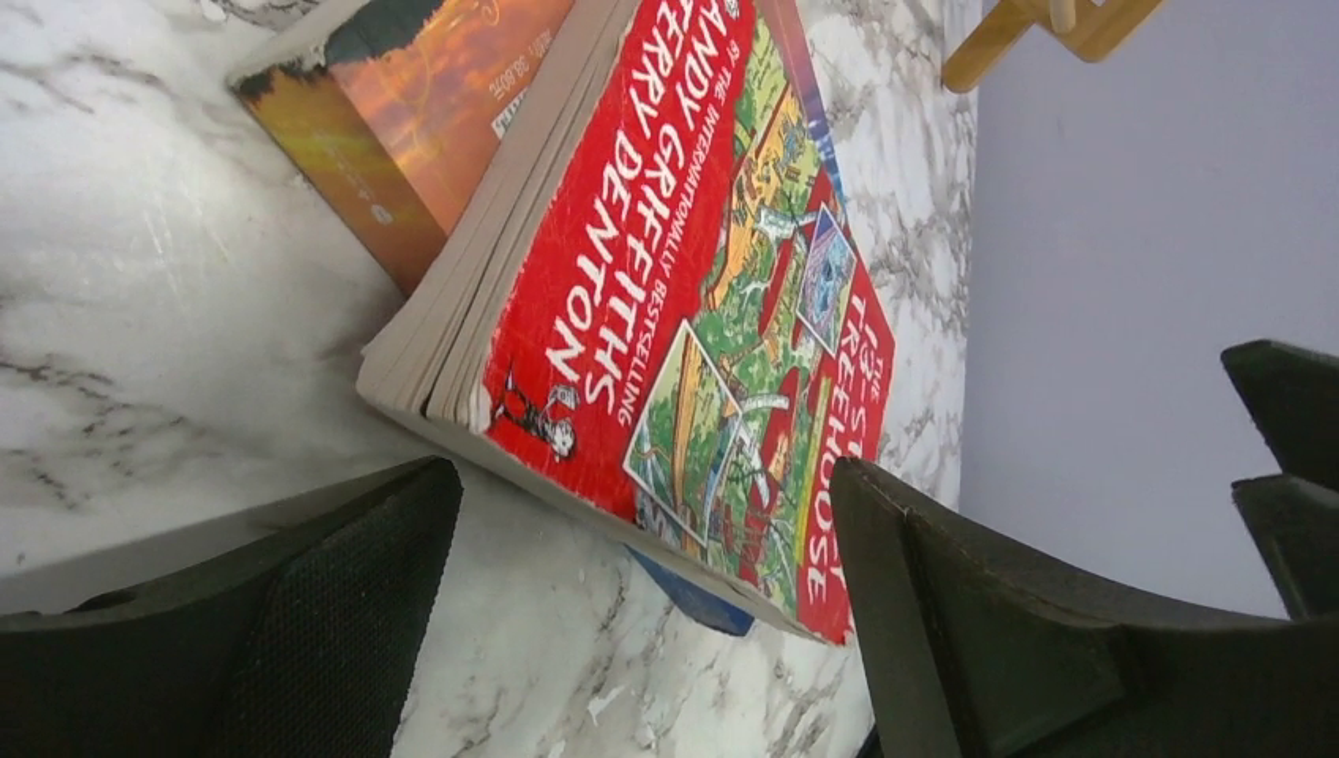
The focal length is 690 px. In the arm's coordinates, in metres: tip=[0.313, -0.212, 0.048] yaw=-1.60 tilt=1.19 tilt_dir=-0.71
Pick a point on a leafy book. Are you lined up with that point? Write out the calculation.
Leafy book: at (633, 346)
Going straight down, the gripper lands at: (642, 472)
Gap right in the picture ≈ -0.011 m
Gap up in the picture ≈ 0.028 m
Picture right, in the arm's axes = (cos(yaw), sin(yaw)) = (cos(-1.60), sin(-1.60)) = (-0.029, -1.000)
Picture up, in the arm's axes = (-sin(yaw), cos(yaw)) = (1.000, -0.029)
Move = gap right × picture right + gap up × picture up = -0.011 × (-0.029, -1.000) + 0.028 × (1.000, -0.029) = (0.028, 0.010) m
New position = tip + move = (0.313, -0.212) + (0.028, 0.010) = (0.341, -0.202) m
Distance to move = √(0.028² + 0.010²) = 0.030 m
Lined up (within 0.02 m)? 0.030 ≥ 0.02, so no
